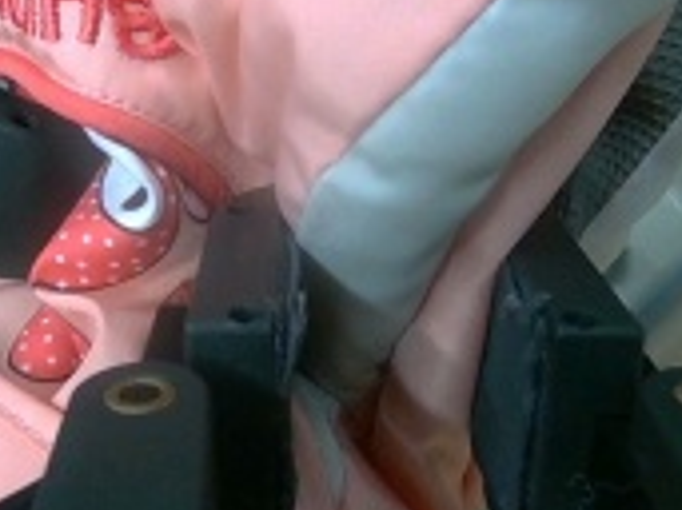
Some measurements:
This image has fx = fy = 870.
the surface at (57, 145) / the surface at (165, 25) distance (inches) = 0.7
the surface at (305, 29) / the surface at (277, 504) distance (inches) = 1.6
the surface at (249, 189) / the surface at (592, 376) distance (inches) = 1.6
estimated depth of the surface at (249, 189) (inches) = 3.8
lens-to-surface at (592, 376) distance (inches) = 2.9
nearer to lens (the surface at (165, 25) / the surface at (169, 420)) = surface at (169, 420)
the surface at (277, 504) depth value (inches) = 3.0
